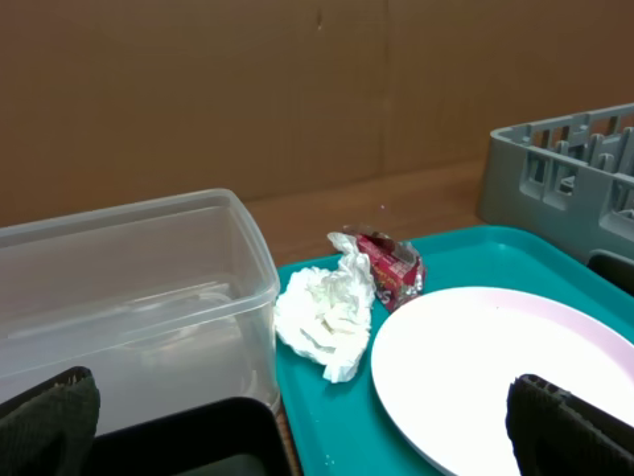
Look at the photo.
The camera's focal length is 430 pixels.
Query: As seen in the photo, which lies farther from the camera: pixel column 494, row 82 or pixel column 132, row 156?
Result: pixel column 494, row 82
Query: Quick one: depth of pixel column 429, row 430?
Result: 27.2 cm
Query: How far is pixel column 466, row 210 from where the picture was taken?
Result: 56.0 cm
Query: Of the two, pixel column 250, row 225 and pixel column 451, row 126, which one is farther back?
Result: pixel column 451, row 126
Query: Distance of pixel column 208, row 242 from the lens?
Result: 40.2 cm
Query: How distant is pixel column 208, row 242 from pixel column 451, row 126?
Result: 45.7 cm
